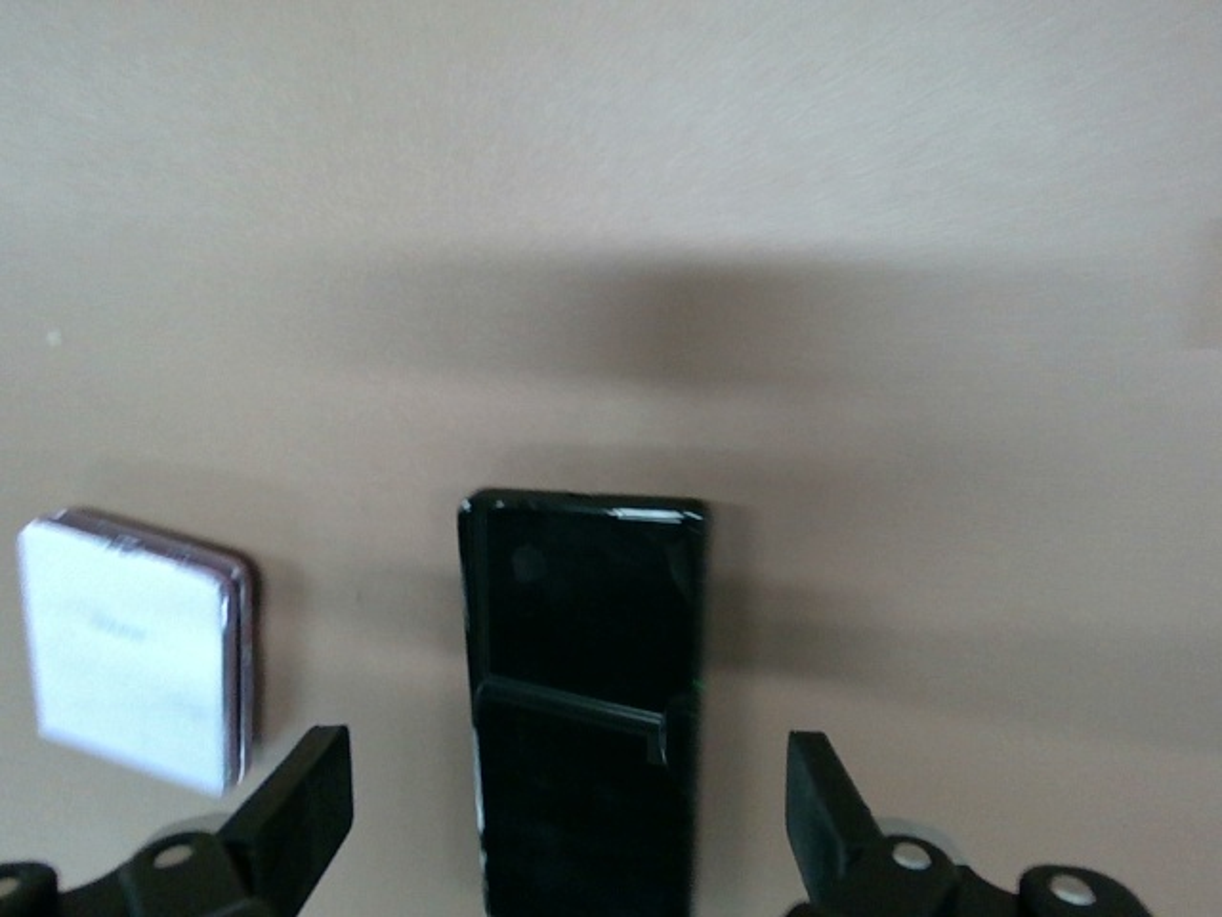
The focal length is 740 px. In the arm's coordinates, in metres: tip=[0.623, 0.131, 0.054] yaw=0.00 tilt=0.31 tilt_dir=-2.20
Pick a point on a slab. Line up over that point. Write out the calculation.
Slab: at (583, 671)
Spot straight below the gripper: (611, 630)
Error right in the image ≈ -0.008 m
Error up in the image ≈ -0.013 m
Image right, in the arm's axes = (cos(yaw), sin(yaw)) = (cos(0.00), sin(0.00)) = (1.000, 0.000)
Image up, in the arm's axes = (-sin(yaw), cos(yaw)) = (0.000, 1.000)
Move = error right * image right + error up * image up = -0.008 * (1.000, 0.000) + (-0.013) * (0.000, 1.000) = (-0.008, -0.013) m
Target = tip + move = (0.623, 0.131) + (-0.008, -0.013) = (0.615, 0.118) m
Length of the move = sqrt((-0.008)^2 + (-0.013)^2) = 0.015 m
Already lined up (within 0.02 m)? 0.015 < 0.02, so yes
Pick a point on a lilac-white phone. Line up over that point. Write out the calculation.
Lilac-white phone: at (134, 671)
Spot straight below the gripper: (611, 630)
Error right in the image ≈ -0.158 m
Error up in the image ≈ -0.026 m
Image right, in the arm's axes = (cos(yaw), sin(yaw)) = (cos(0.00), sin(0.00)) = (1.000, 0.000)
Image up, in the arm's axes = (-sin(yaw), cos(yaw)) = (0.000, 1.000)
Move = error right * image right + error up * image up = -0.158 * (1.000, 0.000) + (-0.026) * (0.000, 1.000) = (-0.158, -0.026) m
Target = tip + move = (0.623, 0.131) + (-0.158, -0.026) = (0.465, 0.105) m
Length of the move = sqrt((-0.158)^2 + (-0.026)^2) = 0.160 m
Already lined up (within 0.02 m)? 0.160 >= 0.02, so no
